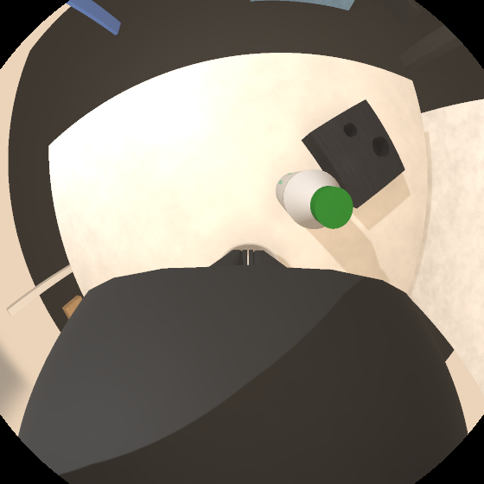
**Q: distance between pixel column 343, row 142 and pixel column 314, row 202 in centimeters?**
15

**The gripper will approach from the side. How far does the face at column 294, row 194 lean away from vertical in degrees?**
26

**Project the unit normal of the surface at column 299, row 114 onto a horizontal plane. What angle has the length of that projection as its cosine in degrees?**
90

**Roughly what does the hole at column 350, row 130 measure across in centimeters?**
2

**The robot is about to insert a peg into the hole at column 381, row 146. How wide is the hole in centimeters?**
3

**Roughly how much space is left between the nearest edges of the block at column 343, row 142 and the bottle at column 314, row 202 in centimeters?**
3

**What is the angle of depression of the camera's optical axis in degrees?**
70

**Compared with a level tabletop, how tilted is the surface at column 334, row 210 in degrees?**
0

